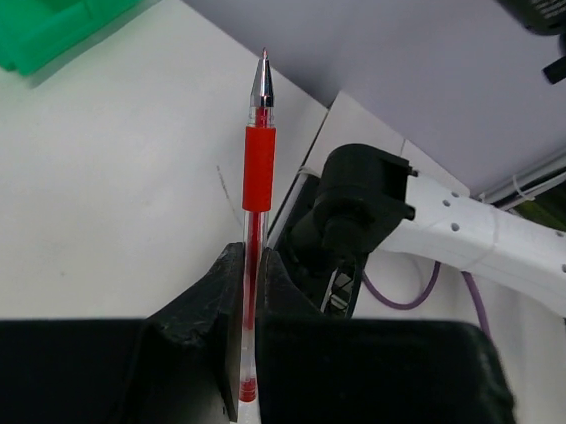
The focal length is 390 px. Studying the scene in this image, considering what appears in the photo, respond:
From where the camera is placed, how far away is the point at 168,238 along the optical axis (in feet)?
1.205

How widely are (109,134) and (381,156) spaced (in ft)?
0.869

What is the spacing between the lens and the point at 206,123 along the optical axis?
457 mm

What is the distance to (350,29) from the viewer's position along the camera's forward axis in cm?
53.8

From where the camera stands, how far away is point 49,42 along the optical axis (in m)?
0.364

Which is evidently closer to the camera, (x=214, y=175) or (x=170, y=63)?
(x=214, y=175)

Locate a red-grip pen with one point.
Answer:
[258, 166]

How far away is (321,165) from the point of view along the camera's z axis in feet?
1.681

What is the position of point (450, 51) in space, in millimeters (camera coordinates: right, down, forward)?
(218, -209, 516)

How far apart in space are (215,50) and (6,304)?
1.293ft

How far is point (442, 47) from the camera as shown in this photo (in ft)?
1.691

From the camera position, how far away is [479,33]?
49.0cm

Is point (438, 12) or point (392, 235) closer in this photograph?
point (392, 235)

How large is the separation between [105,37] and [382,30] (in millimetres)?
349

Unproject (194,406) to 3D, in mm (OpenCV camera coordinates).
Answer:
(-13, 29, 58)

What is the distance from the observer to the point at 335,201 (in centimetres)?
31.4

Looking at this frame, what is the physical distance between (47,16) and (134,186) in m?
0.221

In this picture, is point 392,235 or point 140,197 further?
point 140,197
